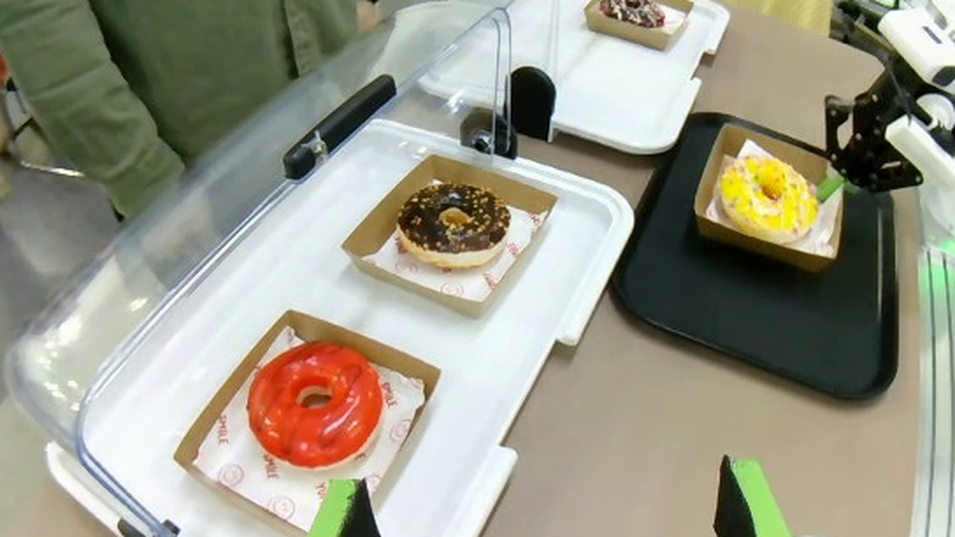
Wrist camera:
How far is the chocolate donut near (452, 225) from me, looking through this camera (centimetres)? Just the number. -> 52
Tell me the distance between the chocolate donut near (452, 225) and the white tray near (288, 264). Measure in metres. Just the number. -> 0.15
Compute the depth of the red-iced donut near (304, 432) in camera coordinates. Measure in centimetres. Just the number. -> 39
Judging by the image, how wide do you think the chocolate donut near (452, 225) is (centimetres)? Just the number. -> 9
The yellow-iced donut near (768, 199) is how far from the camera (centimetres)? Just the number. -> 54
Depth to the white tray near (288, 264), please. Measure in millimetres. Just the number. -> 524
